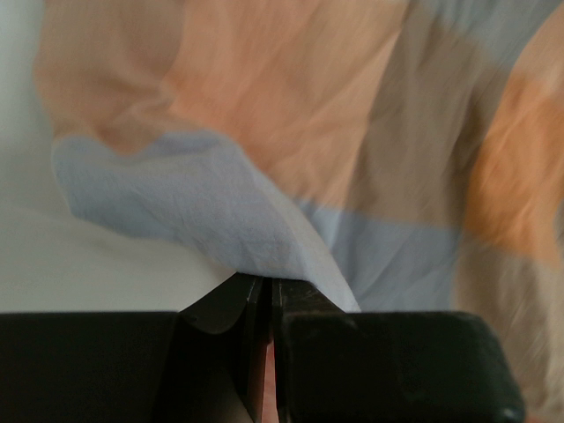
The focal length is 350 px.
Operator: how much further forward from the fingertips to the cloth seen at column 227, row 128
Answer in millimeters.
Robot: 41 mm
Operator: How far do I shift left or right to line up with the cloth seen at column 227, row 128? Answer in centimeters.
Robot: left: 1.8 cm
